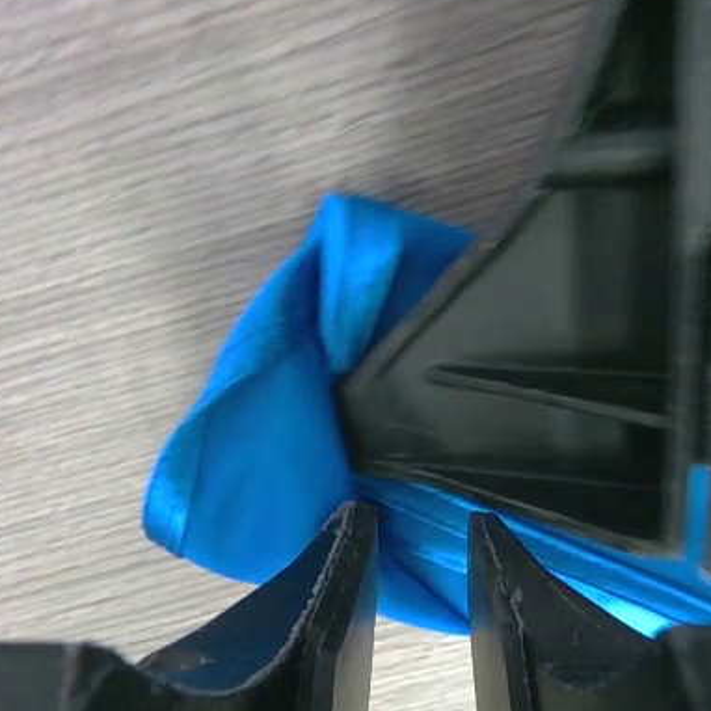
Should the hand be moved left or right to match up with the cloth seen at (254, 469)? My answer: left.
